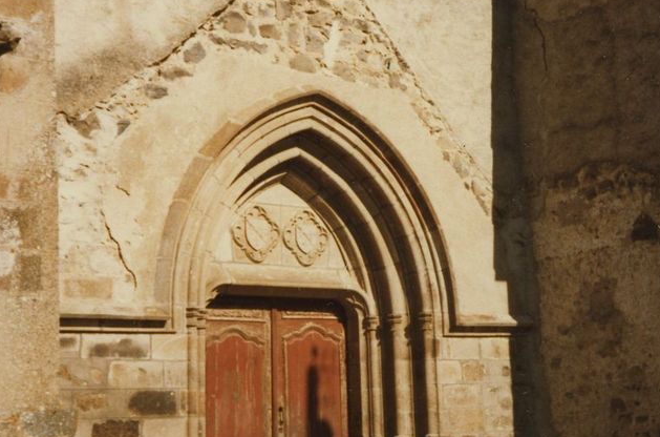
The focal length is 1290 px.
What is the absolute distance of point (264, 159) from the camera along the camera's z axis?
988 centimetres

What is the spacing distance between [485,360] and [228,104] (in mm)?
3012

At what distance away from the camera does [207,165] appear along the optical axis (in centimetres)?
931

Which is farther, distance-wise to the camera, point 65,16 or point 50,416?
point 65,16

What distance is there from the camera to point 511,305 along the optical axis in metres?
10.7

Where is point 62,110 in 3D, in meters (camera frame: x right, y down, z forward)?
(-1.80, -0.73, 8.70)

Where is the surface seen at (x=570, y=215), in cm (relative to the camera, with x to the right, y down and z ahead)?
(199, -2, 1063)

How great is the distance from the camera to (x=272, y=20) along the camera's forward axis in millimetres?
9873

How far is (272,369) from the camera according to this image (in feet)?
32.6

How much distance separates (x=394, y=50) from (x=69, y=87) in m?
2.93

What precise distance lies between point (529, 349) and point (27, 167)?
507cm

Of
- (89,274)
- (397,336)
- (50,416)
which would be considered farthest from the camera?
(397,336)

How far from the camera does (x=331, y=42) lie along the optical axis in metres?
10.2

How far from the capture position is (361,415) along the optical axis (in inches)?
399

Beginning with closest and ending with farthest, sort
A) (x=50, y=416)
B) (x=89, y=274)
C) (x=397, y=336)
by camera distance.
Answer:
(x=50, y=416) < (x=89, y=274) < (x=397, y=336)

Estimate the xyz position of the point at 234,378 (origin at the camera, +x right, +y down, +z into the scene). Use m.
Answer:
(-0.71, 1.20, 9.70)

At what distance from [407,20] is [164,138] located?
2.62m

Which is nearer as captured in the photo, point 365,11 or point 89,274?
point 89,274

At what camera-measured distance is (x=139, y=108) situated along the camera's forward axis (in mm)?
9047

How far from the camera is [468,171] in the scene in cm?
1074

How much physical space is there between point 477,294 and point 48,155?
4.35 m

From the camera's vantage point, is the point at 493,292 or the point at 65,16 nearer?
the point at 65,16

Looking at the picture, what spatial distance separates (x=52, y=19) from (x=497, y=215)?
4629 mm
